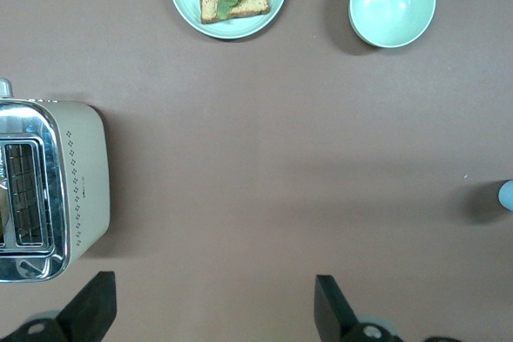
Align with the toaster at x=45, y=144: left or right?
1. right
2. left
2
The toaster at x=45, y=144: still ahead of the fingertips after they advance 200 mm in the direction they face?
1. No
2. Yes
2
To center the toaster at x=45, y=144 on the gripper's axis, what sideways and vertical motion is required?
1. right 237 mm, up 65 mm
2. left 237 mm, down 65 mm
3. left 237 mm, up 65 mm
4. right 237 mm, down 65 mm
3
